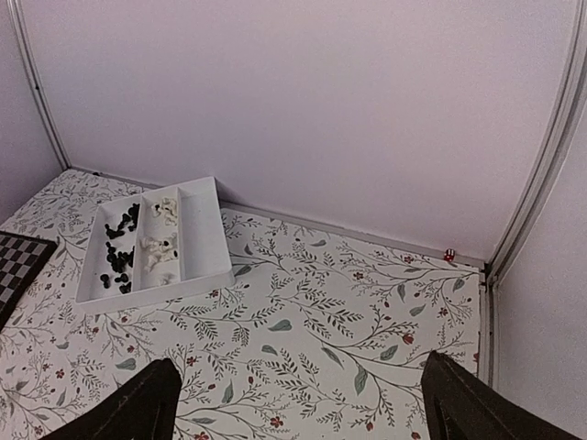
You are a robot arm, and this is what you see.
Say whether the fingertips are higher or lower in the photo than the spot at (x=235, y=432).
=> higher
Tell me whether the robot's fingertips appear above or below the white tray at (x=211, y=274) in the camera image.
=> below
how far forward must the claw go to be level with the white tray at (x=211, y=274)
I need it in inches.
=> 13.2 inches
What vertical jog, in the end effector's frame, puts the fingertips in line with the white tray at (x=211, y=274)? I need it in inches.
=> 7.8 inches down
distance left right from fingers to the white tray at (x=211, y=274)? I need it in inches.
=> 5.2 inches left
